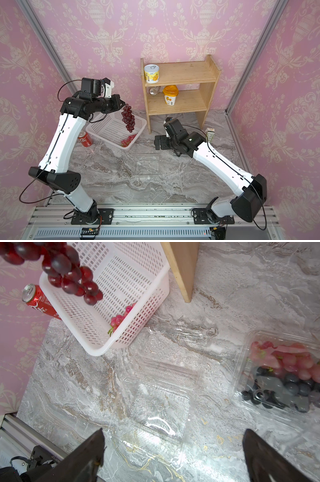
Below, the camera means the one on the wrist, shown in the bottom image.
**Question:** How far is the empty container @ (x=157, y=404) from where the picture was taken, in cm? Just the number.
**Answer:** 34

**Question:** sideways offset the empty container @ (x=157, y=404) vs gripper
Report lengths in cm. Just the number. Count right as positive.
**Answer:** -4

